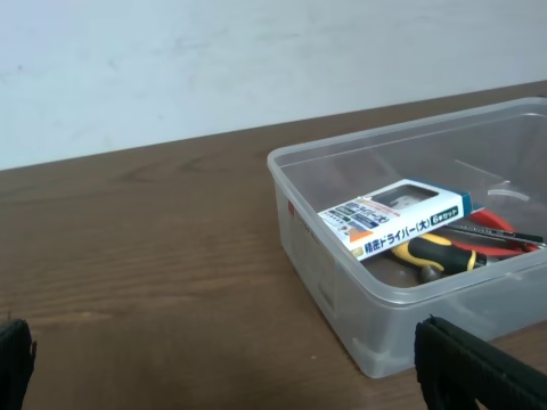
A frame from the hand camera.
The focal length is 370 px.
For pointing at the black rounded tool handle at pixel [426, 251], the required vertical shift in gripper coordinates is down.
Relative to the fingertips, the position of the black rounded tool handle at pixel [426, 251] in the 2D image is higher.
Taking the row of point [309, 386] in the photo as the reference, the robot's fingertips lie above it.
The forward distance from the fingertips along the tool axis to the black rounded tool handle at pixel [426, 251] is 19.2 centimetres.
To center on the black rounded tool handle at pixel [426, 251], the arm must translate right.
